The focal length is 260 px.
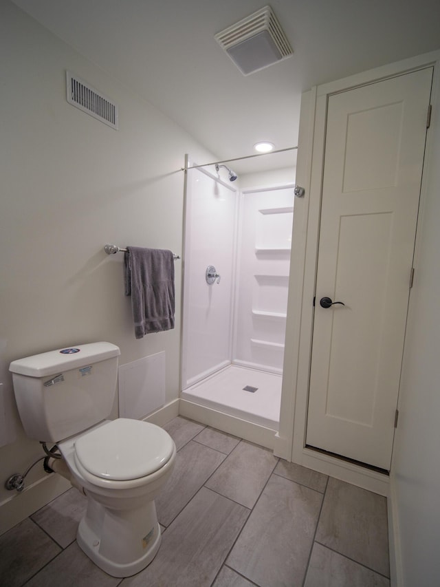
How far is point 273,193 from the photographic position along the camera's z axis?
2.70 metres

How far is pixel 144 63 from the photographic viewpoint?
1.41m

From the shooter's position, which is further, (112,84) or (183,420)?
(183,420)

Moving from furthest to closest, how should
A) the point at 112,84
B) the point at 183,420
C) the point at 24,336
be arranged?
the point at 183,420 → the point at 112,84 → the point at 24,336

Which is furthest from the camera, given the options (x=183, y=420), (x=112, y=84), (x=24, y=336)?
(x=183, y=420)

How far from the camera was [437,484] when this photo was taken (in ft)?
2.27

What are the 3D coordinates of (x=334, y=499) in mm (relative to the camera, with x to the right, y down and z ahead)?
(614, 1107, 1409)

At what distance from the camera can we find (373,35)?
1187 mm

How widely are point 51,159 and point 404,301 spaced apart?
74.7 inches

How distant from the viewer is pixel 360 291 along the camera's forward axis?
1.47 m

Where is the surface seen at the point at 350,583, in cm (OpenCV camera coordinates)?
(51, 113, 102)

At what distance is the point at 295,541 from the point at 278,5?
2.29m

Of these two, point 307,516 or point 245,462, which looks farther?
point 245,462

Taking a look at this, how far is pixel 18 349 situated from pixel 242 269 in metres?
2.18

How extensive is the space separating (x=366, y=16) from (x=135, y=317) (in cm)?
181

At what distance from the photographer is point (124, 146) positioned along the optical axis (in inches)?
62.7

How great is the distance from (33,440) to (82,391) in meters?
0.32

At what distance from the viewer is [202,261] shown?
7.73 ft

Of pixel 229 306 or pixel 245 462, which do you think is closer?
pixel 245 462

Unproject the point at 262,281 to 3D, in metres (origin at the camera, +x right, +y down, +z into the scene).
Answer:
(0.47, -0.13, 2.86)

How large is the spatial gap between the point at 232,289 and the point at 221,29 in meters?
2.07

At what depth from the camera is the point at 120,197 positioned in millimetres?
1597

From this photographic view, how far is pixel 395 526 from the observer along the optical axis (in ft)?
3.79
